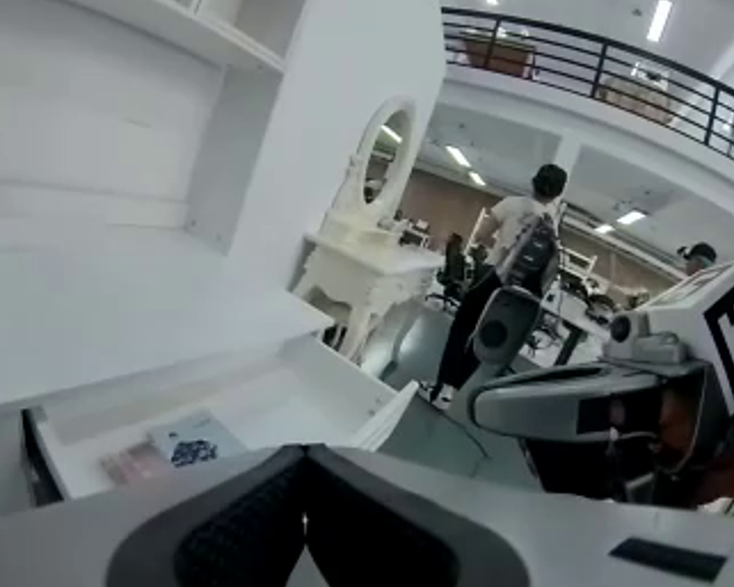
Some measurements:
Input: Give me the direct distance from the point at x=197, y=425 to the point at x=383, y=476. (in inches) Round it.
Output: around 20 inches
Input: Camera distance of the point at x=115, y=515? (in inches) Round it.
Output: around 2 inches
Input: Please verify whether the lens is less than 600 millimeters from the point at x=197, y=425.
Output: yes
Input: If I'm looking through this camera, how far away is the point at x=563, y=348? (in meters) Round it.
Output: around 3.07 meters
